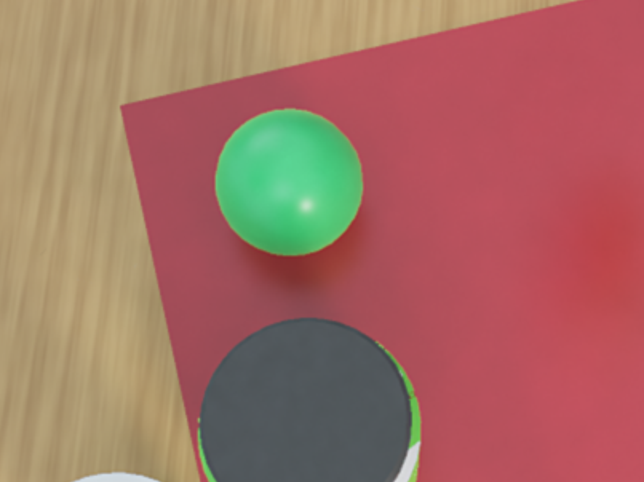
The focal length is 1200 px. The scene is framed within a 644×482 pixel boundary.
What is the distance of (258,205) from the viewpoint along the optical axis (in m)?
0.527

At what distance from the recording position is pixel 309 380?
0.426 metres

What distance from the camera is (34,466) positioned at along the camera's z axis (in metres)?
0.557

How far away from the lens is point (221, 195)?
0.543 metres

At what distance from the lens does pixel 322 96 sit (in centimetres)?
60.5

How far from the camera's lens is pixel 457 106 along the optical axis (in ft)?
1.965

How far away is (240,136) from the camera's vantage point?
21.22 inches

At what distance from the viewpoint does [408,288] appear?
0.571 metres

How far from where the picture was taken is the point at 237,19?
2.041 ft
